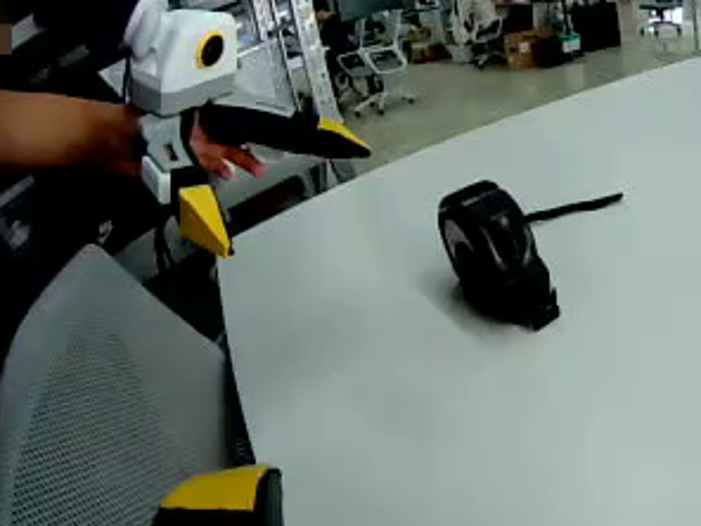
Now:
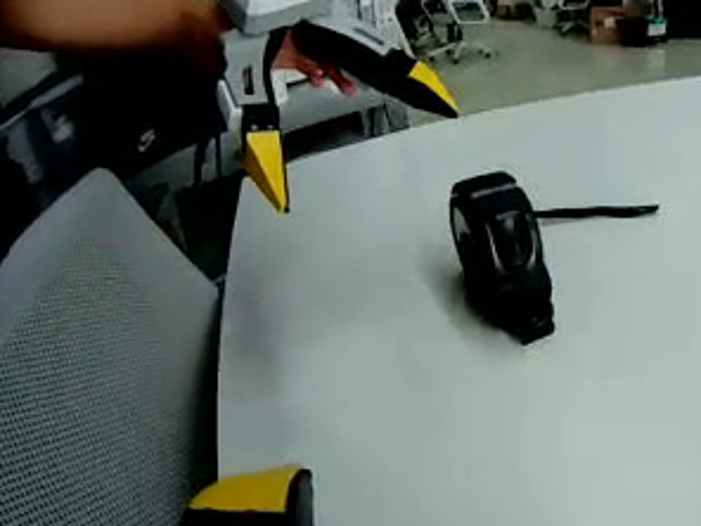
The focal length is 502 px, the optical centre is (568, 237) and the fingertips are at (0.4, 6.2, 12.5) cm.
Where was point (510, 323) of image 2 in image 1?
[516, 315]
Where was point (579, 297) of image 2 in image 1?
[573, 282]
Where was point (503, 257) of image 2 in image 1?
[503, 254]
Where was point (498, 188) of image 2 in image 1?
[485, 194]
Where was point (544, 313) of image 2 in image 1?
[548, 300]
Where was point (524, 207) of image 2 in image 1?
[512, 206]
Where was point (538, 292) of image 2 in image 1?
[539, 282]
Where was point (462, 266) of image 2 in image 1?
[458, 274]
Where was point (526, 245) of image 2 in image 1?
[521, 240]
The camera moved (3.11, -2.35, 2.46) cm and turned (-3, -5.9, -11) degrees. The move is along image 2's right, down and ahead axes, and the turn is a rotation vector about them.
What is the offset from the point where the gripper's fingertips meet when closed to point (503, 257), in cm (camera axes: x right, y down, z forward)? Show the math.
Same point in image 1: (503, 254)
Lens distortion: small
Corrected for the turn = (503, 254) rotated by (3, 5.9, 11) degrees = (555, 220)
Parallax in x = 555 - 503 = 52 px
Pixels from centre = 555 - 568 = -13 px
Depth = (focal length * move right - pixels from centre * move ahead) / parallax = (502 * 3.11 - (-13) * 2.46) / 52 = (1561.22 - (-31.98)) / 52 = 1593.2 / 52 = 30.6 cm
Right of the camera = (x - centre x) * depth / focal length = (503 - 568) * 30.6 / 502 = -4.0 cm
Down from the camera = (y - centre y) * depth / focal length = (257 - 237) * 30.6 / 502 = 1.2 cm
From the fingertips = (right, down, depth) - fingertips = (-4.0, 1.2, 30.6) - (0.4, 6.2, 12.5) = (-4.4, -5.0, 18.1) cm
Would the fingertips close on that exact spot? no
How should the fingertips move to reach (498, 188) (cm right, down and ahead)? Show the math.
Same point in image 1: (485, 194)
Lens distortion: small
Corrected for the turn = (485, 194) rotated by (3, 5.9, 11) degrees = (549, 158)
Parallax in x = 549 - 498 = 51 px
Pixels from centre = 549 - 568 = -19 px
Depth = (focal length * move right - pixels from centre * move ahead) / parallax = (502 * 3.11 - (-19) * 2.46) / 51 = (1561.22 - (-46.74)) / 51 = 1607.96 / 51 = 31.5 cm
Right of the camera = (x - centre x) * depth / focal length = (498 - 568) * 31.5 / 502 = -4.4 cm
Down from the camera = (y - centre y) * depth / focal length = (188 - 237) * 31.5 / 502 = -3.1 cm
From the fingertips = (right, down, depth) - fingertips = (-4.4, -3.1, 31.5) - (0.4, 6.2, 12.5) = (-4.8, -9.3, 19.0) cm
Would the fingertips close on that exact spot? no
